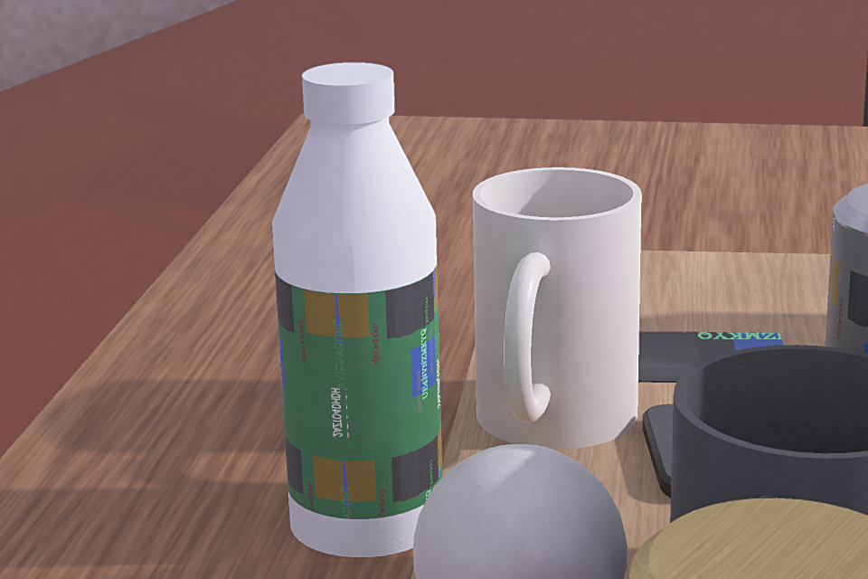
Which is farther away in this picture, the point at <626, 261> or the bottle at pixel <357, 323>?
the point at <626, 261>
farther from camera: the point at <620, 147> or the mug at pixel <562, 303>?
the point at <620, 147>
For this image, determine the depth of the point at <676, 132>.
~1109 mm
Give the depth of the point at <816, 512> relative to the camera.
~399 mm
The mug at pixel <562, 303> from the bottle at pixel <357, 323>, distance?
~113 mm
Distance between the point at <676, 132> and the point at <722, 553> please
~746 mm
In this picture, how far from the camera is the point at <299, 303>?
~603 mm
